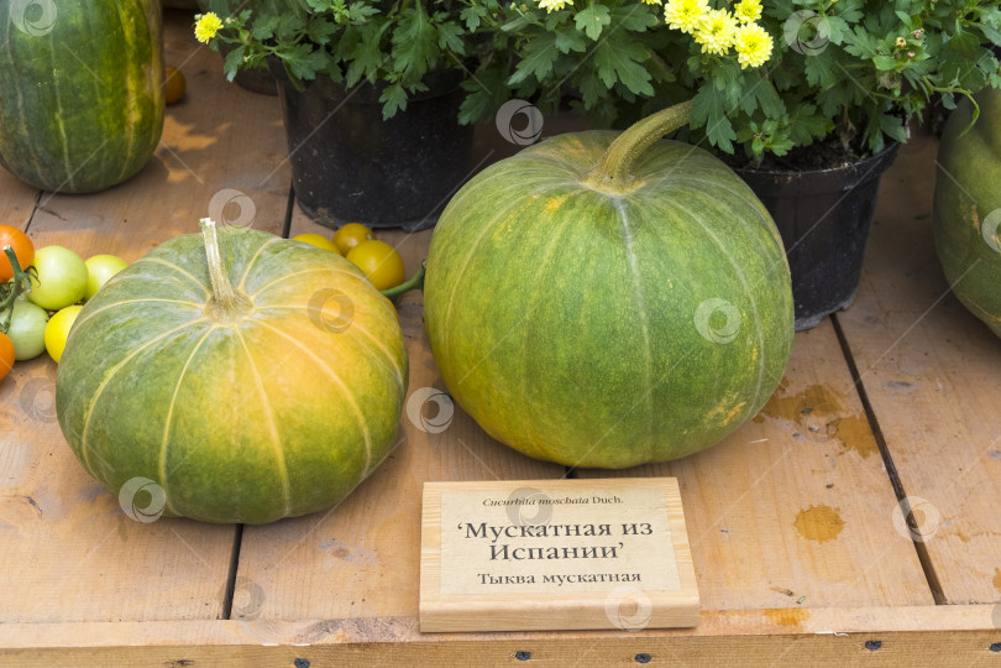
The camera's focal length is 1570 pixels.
Using depth, how far is the green tomato located at <58, 278> from the small ribbed pumpkin located at <609, 297>? Report lengths in cm. -> ~39.1 centimeters
Is the green tomato located at <58, 278> more than 250 centimeters from where the picture was taken? Yes or no? -> no
the depth at the wooden label sign? Report lengths in cm. -> Depth: 89.2 centimeters.
Can you tell me whether the small ribbed pumpkin located at <609, 297> or the black plastic flower pot located at <375, 151> is closer to the camera? -> The small ribbed pumpkin is closer.
Estimate depth: the spot at <29, 464>. Report lengths in cm. -> It's 97.2 centimeters away.
